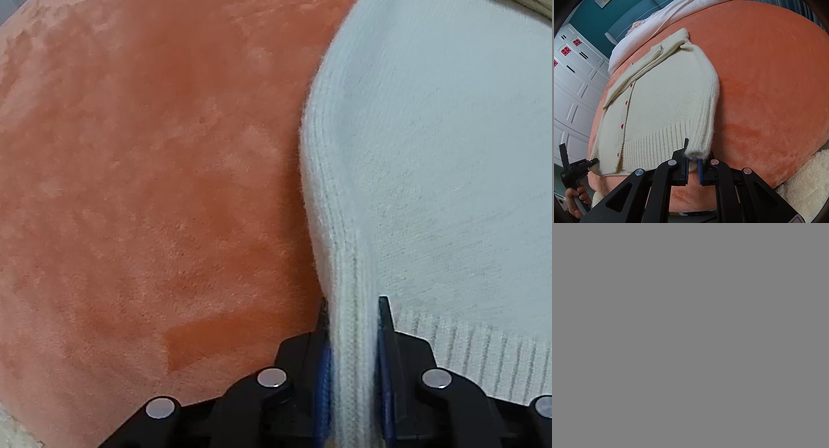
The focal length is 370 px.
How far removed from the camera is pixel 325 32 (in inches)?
7.92

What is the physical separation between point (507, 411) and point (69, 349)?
0.17 metres

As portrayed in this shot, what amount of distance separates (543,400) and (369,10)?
0.697 ft

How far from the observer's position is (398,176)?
15.2 cm

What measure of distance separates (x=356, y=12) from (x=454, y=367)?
19.2 centimetres

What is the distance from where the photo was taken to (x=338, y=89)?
0.513 feet

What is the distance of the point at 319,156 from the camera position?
0.455ft

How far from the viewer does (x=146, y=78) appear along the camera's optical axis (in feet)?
0.64

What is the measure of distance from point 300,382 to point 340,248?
0.163 ft

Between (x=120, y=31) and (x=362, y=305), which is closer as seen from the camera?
(x=362, y=305)

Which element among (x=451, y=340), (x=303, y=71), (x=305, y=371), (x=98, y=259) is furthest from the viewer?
(x=303, y=71)

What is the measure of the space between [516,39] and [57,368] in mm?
332

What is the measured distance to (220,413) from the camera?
7.0 cm

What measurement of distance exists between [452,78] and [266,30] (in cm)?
11.5

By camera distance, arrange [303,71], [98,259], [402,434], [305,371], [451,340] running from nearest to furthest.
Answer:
1. [402,434]
2. [305,371]
3. [451,340]
4. [98,259]
5. [303,71]

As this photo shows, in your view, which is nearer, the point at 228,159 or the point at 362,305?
the point at 362,305

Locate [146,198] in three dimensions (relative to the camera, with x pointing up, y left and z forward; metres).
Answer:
(0.012, 0.062, 0.169)

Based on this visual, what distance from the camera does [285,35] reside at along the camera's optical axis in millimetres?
201

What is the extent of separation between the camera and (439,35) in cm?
18.6

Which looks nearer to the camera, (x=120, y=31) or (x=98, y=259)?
(x=98, y=259)

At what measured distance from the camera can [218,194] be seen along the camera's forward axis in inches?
6.56

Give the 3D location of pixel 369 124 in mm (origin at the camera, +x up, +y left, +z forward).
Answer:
(46, -42, 162)

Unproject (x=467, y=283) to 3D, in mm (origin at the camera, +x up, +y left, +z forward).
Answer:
(-25, -77, 134)
